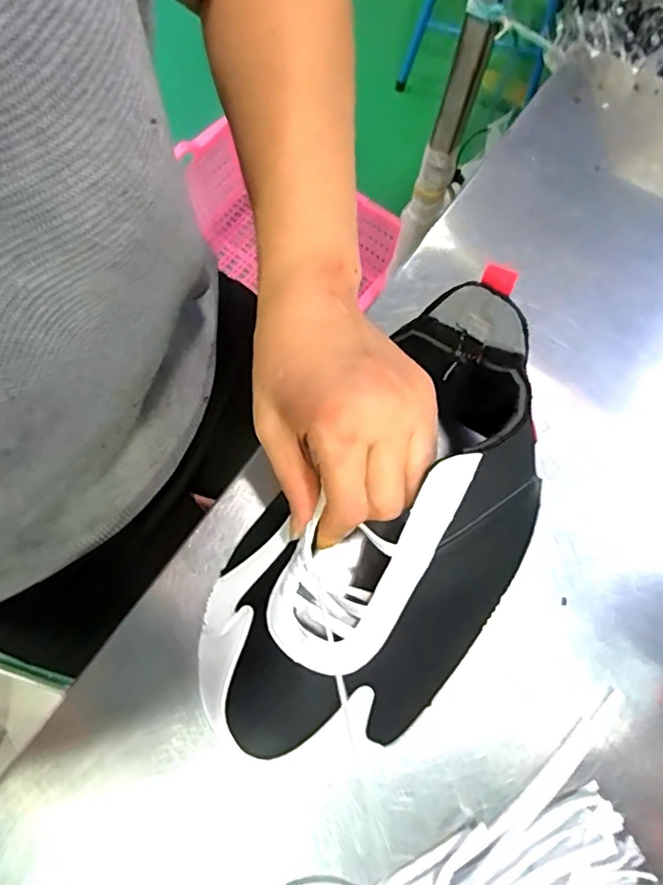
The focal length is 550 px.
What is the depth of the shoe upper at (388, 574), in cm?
27.9
